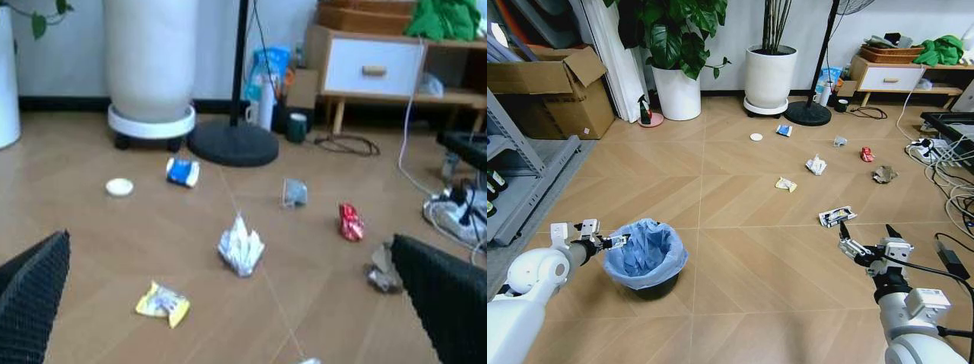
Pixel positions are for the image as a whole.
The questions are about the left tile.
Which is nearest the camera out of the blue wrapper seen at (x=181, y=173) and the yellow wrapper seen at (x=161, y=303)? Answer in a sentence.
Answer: For the blue wrapper seen at (x=181, y=173) versus the yellow wrapper seen at (x=161, y=303), closer to the camera is the yellow wrapper.
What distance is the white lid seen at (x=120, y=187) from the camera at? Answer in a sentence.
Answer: The white lid seen at (x=120, y=187) lies at roughly 133.4 cm from the camera.
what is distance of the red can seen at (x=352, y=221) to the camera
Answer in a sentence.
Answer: The z-distance from the camera to the red can seen at (x=352, y=221) is 119.1 cm.
